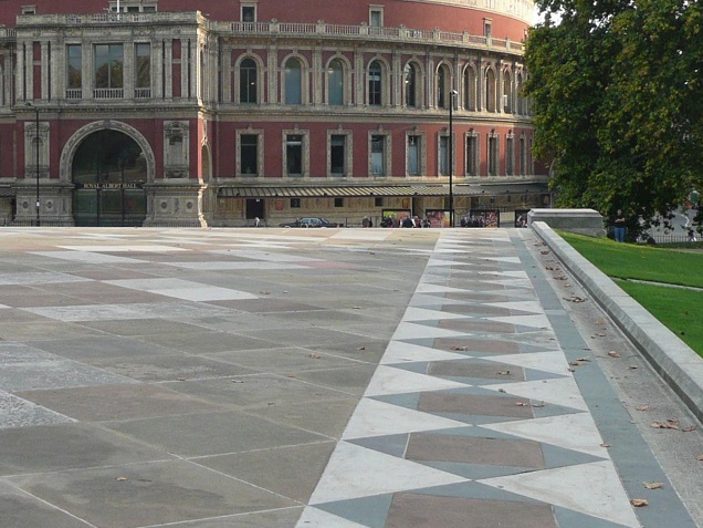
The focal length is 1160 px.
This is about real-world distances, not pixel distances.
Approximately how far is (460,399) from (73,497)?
3256 millimetres

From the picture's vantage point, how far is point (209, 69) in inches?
2542

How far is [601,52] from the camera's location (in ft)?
118

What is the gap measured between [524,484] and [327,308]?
645 cm

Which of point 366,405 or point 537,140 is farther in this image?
point 537,140

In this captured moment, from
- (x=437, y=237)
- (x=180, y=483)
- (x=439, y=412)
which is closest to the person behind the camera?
(x=180, y=483)

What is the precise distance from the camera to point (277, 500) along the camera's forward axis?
540 centimetres

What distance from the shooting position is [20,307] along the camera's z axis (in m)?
11.4

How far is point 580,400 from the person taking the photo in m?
8.10

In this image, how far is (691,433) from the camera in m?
7.37

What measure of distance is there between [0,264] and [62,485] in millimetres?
10996

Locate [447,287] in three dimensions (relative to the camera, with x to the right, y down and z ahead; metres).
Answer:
(1.18, 0.28, 14.74)

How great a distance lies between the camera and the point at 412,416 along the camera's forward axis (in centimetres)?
725

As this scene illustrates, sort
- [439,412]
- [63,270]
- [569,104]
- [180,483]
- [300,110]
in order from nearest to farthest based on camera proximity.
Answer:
[180,483]
[439,412]
[63,270]
[569,104]
[300,110]

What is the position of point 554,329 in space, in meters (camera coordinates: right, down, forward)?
(1.94, 0.62, 11.53)

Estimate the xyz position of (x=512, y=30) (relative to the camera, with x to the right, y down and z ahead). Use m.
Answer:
(10.67, -15.61, 78.26)

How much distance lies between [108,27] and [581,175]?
32.8 metres

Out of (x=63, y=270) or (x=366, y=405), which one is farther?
(x=63, y=270)

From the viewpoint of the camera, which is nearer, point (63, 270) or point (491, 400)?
point (491, 400)

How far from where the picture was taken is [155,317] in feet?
36.1

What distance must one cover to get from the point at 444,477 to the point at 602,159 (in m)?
31.6

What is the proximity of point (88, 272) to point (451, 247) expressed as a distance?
9735mm

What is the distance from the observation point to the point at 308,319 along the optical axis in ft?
37.2
